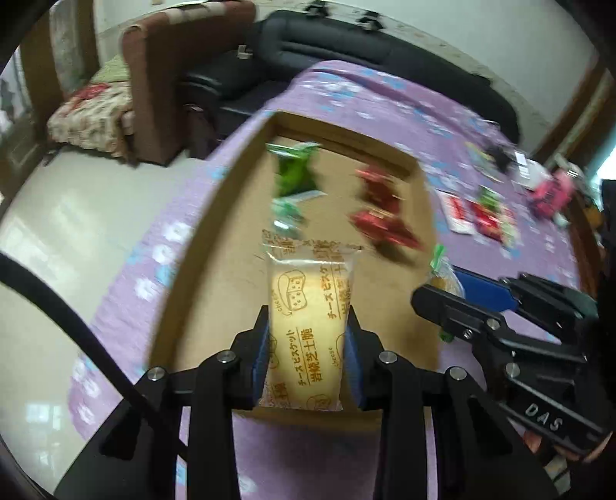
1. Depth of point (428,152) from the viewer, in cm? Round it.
36 cm
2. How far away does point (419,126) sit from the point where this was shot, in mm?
404 mm
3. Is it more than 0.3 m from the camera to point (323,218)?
no
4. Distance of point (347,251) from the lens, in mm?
101 mm
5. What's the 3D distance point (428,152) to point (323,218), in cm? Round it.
28 cm
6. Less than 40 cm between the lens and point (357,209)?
yes
